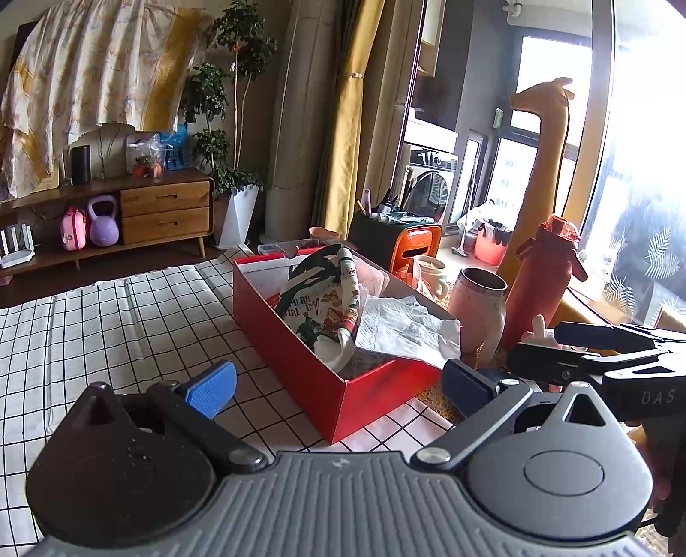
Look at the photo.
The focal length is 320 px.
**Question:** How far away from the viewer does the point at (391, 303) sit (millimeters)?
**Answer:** ~391 mm

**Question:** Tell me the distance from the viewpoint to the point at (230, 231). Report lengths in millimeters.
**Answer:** ~1830 mm

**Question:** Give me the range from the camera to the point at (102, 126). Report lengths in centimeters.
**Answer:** ~127.5 cm

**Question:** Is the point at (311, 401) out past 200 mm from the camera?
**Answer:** Yes

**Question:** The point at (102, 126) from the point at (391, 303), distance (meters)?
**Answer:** ~1.899 m

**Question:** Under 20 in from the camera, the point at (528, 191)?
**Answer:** No

